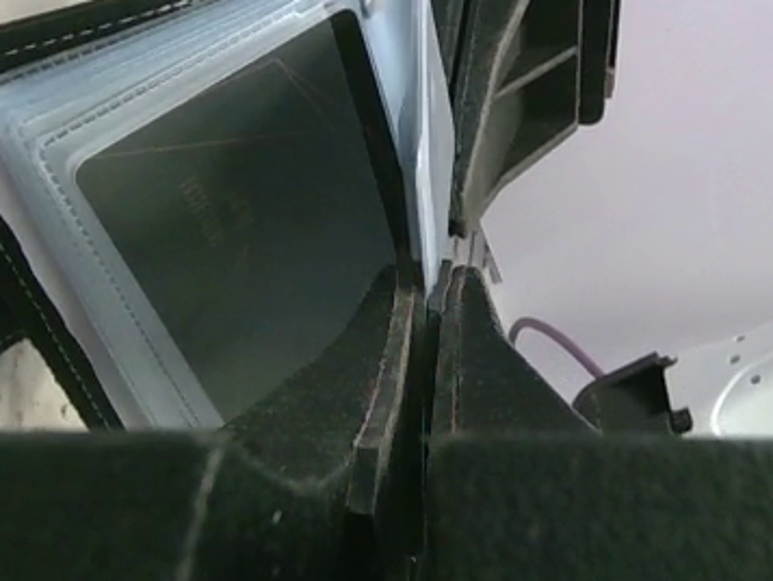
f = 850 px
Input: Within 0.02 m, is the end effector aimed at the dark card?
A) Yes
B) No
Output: B
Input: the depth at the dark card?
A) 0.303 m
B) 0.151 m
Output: B
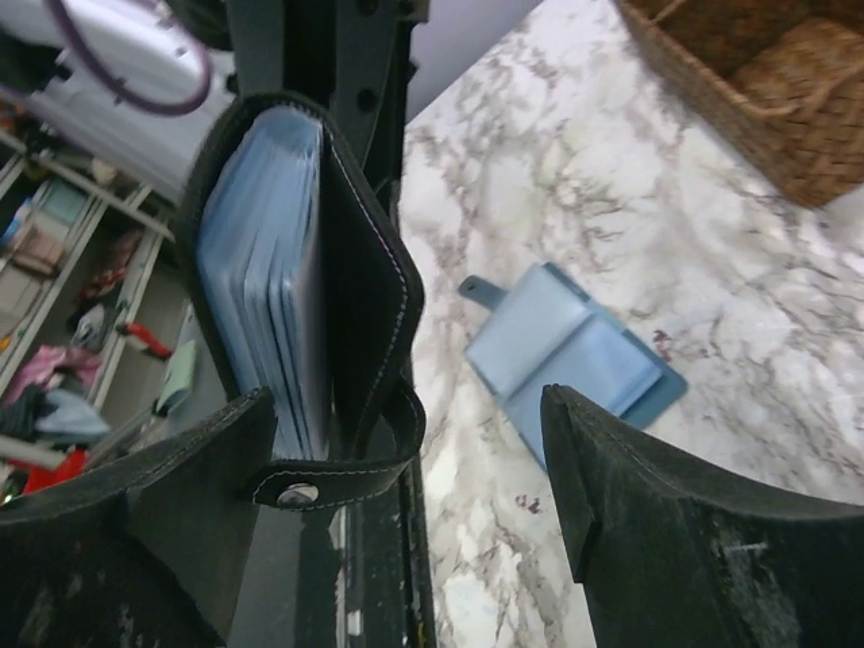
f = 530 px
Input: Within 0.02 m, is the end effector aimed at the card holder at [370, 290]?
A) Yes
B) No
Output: B
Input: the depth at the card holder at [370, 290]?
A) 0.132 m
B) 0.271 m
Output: A
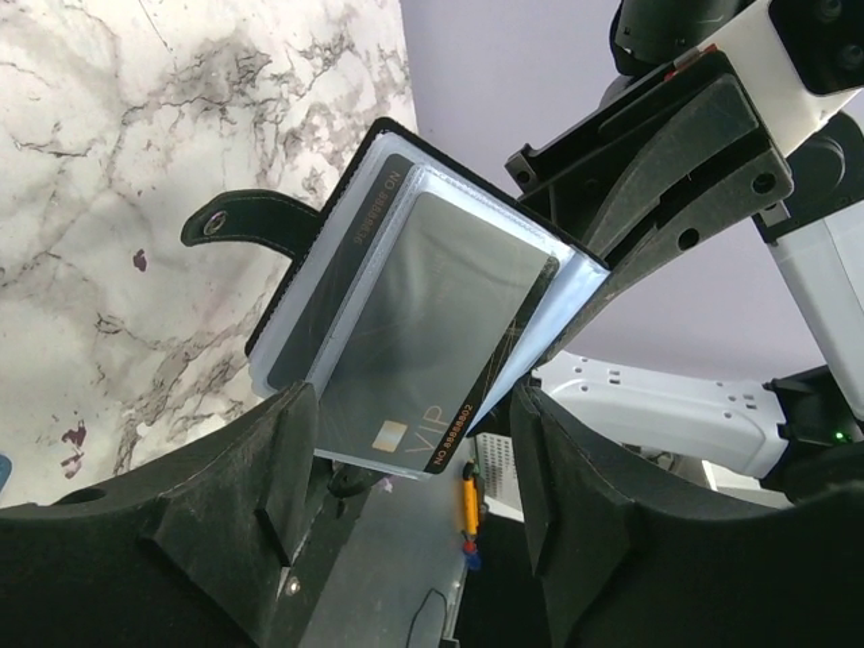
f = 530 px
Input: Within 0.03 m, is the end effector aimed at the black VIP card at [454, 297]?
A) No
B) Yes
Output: B
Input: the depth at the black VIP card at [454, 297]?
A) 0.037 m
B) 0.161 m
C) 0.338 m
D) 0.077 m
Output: B
